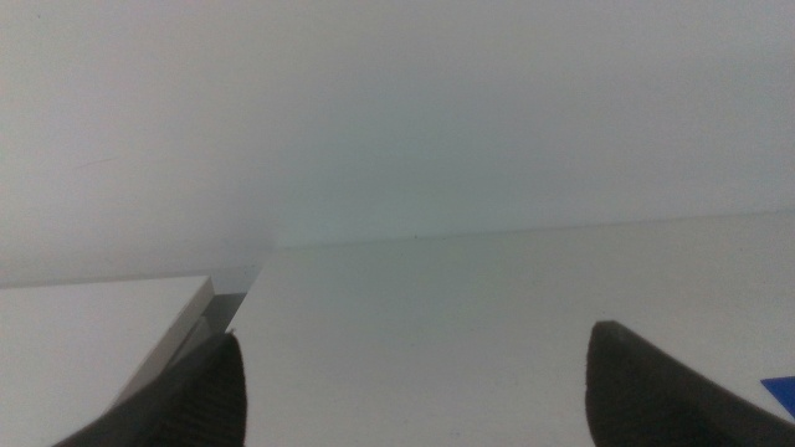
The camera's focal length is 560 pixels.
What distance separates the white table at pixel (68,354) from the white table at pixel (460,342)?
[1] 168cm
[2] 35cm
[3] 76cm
2
